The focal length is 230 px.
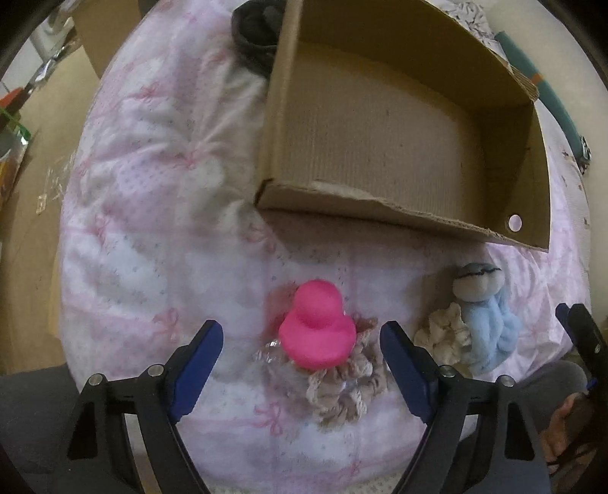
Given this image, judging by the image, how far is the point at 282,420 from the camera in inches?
5.09

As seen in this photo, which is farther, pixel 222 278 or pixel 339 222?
pixel 339 222

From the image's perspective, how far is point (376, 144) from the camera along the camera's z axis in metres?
0.180

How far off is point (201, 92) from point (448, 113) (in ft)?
0.887

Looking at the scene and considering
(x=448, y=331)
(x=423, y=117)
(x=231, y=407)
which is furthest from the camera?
(x=423, y=117)

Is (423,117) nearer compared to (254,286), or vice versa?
(254,286)

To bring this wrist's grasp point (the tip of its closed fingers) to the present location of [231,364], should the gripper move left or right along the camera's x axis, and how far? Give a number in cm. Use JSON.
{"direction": "left", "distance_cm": 4.5}

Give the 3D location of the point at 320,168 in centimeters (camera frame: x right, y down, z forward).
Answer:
(1.5, -6.9, 16.9)

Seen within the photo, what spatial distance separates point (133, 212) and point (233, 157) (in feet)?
0.273

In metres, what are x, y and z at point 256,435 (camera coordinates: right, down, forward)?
(-0.029, 0.117, 0.120)

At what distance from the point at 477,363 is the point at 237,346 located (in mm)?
190

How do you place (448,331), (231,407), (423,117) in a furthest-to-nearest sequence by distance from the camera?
(423,117), (448,331), (231,407)

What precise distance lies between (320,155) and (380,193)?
59mm

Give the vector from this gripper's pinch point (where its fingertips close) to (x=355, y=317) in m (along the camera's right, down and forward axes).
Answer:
(0.038, 0.007, 0.029)

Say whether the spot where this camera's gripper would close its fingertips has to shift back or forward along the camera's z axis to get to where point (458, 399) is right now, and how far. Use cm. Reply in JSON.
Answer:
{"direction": "back", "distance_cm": 7.7}

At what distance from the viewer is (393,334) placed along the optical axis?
3.83 inches

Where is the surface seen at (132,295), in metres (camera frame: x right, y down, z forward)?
(-0.113, 0.025, 0.126)

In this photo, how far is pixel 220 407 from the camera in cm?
12.3

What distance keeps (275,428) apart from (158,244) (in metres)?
0.144

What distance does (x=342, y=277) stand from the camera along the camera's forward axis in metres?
0.160

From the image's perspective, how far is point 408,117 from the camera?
18.6 centimetres

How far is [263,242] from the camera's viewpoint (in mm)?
149

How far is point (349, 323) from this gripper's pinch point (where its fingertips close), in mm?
29

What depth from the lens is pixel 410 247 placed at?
0.177m

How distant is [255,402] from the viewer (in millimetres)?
131

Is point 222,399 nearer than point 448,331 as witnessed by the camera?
Yes

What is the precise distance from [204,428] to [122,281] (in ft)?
0.370
